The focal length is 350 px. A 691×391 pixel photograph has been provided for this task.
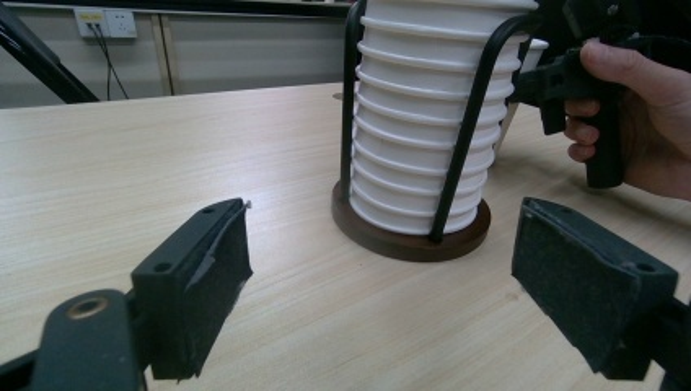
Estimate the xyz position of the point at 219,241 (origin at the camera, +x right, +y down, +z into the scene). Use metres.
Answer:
(-0.028, 0.011, 0.079)

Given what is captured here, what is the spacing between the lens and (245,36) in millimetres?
1486

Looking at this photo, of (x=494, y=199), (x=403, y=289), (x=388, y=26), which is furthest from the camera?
(x=494, y=199)

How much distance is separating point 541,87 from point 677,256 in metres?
0.14

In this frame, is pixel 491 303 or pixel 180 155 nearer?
pixel 491 303

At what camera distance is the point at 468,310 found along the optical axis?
0.17 m

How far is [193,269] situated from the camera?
68mm

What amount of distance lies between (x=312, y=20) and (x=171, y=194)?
1.58m

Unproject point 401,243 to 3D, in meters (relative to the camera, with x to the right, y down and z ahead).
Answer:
(0.032, 0.027, 0.196)

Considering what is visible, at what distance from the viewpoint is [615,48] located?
222mm

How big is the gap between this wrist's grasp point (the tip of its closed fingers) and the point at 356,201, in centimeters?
10.5

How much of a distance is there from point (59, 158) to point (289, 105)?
0.25 metres

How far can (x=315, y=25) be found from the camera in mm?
1625

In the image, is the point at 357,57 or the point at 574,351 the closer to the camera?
the point at 574,351

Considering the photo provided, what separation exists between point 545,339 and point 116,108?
17.97 inches

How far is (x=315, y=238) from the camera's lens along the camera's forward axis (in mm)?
215

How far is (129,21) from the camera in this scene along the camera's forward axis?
4.057ft

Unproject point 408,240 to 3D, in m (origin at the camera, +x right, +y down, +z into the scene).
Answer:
(0.036, 0.026, 0.199)

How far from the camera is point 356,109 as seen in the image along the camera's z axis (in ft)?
0.67

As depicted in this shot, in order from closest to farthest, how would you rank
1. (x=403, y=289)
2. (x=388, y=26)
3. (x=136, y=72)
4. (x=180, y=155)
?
(x=388, y=26) → (x=403, y=289) → (x=180, y=155) → (x=136, y=72)

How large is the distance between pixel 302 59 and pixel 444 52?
1.63 meters

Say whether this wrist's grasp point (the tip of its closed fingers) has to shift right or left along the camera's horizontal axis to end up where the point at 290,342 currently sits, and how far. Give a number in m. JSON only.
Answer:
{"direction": "left", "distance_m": 0.033}

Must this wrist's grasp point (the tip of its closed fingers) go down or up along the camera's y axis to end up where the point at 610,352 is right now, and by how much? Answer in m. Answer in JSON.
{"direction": "down", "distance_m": 0.024}

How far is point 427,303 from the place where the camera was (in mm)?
175

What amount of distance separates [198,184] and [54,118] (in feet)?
0.74

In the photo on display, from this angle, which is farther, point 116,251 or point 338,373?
point 116,251

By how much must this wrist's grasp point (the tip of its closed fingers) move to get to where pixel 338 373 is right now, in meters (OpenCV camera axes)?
(-0.013, 0.064, 0.027)
